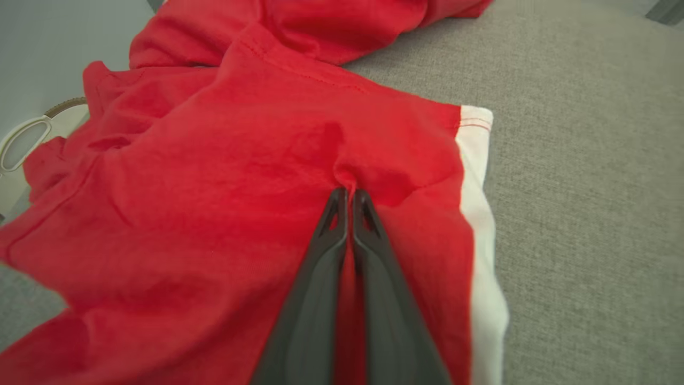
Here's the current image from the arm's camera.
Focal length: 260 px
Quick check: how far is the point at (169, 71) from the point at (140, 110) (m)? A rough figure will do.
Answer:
About 0.04 meters, straight-line.
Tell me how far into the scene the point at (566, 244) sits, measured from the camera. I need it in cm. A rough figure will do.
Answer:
I'd estimate 12 centimeters.
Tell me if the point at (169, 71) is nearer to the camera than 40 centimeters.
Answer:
yes
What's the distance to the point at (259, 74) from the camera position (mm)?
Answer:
Depth: 143 millimeters.
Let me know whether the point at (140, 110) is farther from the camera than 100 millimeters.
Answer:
yes
